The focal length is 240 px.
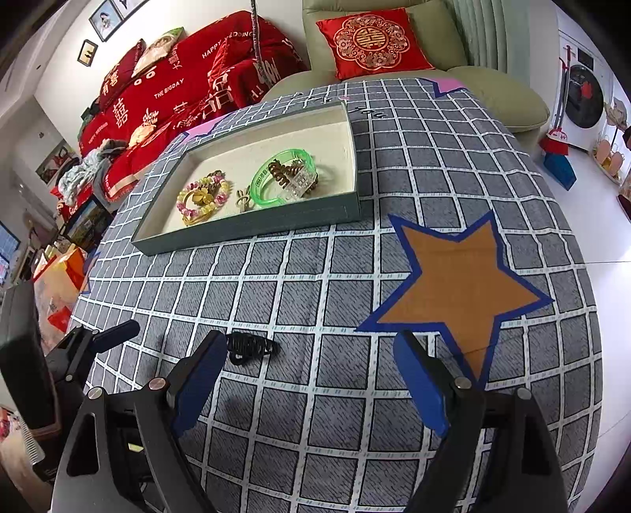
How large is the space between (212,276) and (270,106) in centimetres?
41.6

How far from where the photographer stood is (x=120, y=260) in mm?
311

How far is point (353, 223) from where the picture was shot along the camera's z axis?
0.680ft

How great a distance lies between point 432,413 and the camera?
0.07 meters

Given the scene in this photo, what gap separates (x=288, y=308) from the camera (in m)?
0.18

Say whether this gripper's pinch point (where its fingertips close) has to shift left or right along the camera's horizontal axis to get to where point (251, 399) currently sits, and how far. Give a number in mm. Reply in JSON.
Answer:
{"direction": "left", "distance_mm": 43}

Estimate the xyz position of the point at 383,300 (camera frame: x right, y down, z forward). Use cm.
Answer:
(5.3, 2.2, 16.6)

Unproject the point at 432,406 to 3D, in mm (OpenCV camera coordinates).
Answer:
(44, 48, 68)

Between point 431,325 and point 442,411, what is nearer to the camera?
point 442,411

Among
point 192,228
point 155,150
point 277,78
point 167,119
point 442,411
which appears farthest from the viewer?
point 167,119

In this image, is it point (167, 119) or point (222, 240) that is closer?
point (222, 240)

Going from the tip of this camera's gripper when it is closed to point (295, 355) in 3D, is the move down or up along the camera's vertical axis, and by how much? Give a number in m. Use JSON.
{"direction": "down", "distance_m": 0.024}

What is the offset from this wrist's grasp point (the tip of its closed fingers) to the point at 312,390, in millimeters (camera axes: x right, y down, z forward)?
(2, 43, 18)

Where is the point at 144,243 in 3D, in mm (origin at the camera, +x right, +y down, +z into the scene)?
(-205, -33, 252)

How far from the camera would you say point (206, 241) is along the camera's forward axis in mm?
244

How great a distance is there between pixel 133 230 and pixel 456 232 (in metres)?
0.47

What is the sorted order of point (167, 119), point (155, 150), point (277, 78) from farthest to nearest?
point (167, 119) → point (155, 150) → point (277, 78)

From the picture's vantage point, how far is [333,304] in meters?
0.17

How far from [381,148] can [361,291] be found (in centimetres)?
18.5

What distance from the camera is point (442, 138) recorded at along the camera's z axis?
23.9 centimetres

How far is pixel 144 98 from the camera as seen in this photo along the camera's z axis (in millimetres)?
1177

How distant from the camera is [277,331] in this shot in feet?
0.58

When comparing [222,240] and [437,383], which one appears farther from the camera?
[222,240]

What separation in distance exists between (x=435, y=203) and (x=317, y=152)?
0.16 m

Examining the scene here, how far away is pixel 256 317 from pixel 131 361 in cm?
17.1

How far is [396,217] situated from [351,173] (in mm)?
79

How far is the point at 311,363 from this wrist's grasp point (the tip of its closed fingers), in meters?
0.04
